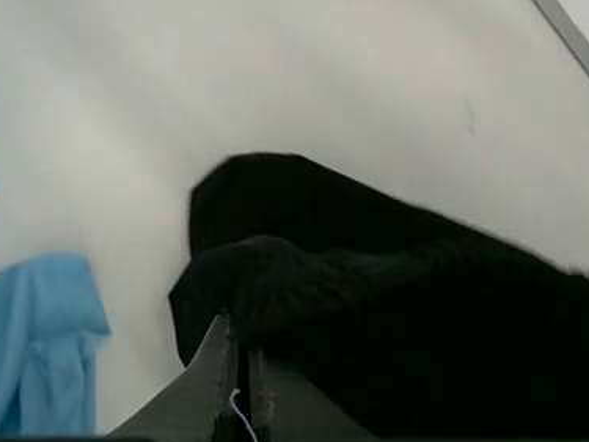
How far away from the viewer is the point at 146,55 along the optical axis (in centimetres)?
42.2

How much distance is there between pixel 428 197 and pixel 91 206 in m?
0.217

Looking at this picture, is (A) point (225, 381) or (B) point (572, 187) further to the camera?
(B) point (572, 187)

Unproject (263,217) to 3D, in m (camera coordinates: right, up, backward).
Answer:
(-0.019, 0.002, -0.372)

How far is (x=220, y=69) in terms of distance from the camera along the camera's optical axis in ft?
1.383

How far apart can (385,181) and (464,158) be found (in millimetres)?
55

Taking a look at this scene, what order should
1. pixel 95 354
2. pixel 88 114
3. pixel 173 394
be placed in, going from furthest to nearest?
pixel 88 114
pixel 95 354
pixel 173 394

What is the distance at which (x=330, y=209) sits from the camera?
0.375 metres

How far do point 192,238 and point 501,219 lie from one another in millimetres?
198

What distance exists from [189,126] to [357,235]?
0.447 feet

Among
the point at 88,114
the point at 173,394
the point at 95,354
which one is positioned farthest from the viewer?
the point at 88,114

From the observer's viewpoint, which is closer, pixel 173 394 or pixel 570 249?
pixel 173 394

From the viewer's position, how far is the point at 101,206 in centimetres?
39.0

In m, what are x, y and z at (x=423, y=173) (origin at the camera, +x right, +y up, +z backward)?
(0.083, 0.030, -0.407)

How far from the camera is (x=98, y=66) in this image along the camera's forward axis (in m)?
0.418

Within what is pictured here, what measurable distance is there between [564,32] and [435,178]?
5.43 inches

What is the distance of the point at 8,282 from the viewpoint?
366 millimetres

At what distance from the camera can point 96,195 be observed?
39.2 cm

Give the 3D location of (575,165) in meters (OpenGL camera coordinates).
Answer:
(0.183, 0.035, -0.413)

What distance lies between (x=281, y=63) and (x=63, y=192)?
6.70 inches

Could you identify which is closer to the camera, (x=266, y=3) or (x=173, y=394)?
(x=173, y=394)

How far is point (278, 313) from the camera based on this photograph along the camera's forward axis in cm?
13.6

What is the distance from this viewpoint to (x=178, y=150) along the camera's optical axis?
40.4 centimetres
